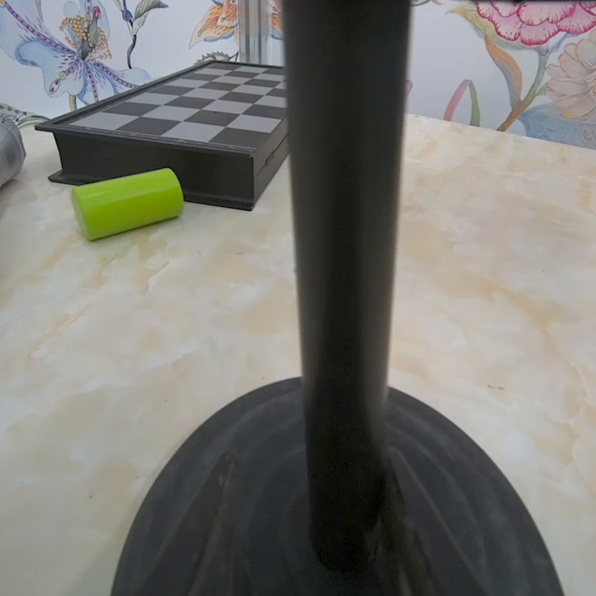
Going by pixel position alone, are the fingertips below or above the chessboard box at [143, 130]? below
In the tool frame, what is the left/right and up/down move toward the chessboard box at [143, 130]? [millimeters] left 119 mm; up 24 mm
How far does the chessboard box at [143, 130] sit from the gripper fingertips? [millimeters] 264 mm
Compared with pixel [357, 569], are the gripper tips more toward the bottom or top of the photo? top
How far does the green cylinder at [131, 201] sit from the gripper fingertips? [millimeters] 191 mm
